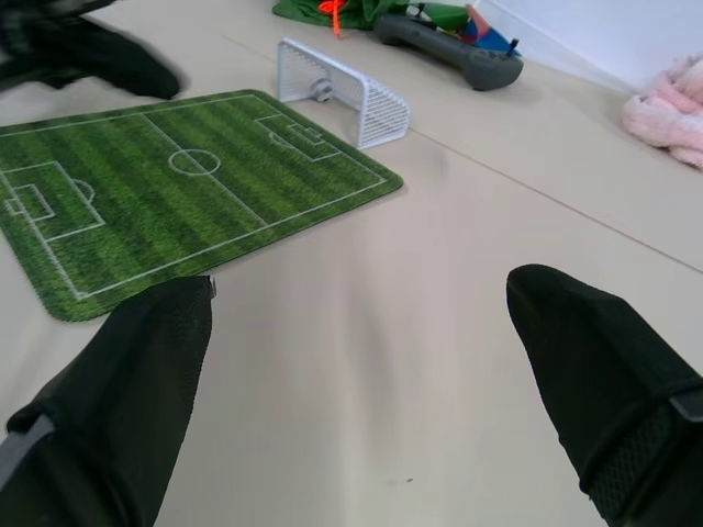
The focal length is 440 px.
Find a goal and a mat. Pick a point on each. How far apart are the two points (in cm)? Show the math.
Goal: pixel (349, 101), depth ≈ 40.2 cm
Mat: pixel (166, 187), depth ≈ 26.5 cm
Offset in the image plane ≈ 15.3 cm
Depth offset = 40.2 - 26.5 = 13.7 cm
Distance = √(offset in the image plane² + depth offset²) = √(15.3² + 13.7²) = 20.5 cm
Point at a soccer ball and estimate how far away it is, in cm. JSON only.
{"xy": [321, 90], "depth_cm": 40.9}
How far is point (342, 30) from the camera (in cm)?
62.4
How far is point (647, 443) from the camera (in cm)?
6.0
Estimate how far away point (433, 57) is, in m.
0.585
